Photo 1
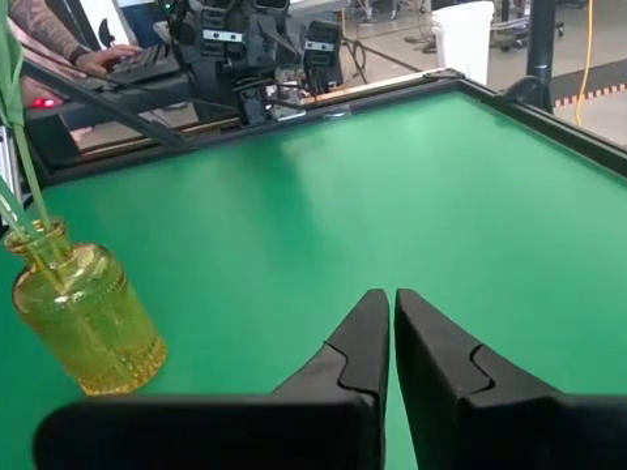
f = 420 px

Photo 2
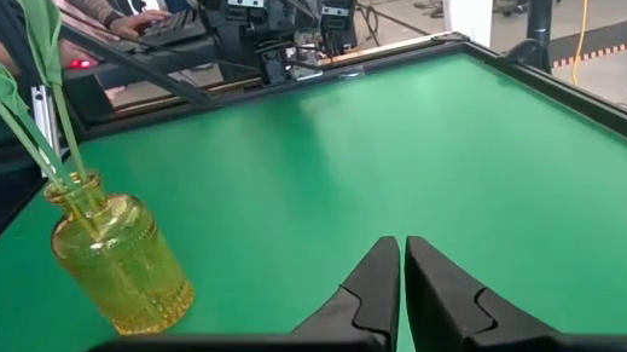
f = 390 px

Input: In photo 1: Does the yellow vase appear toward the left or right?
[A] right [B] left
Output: [B] left
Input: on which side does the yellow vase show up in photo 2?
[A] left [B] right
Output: [A] left
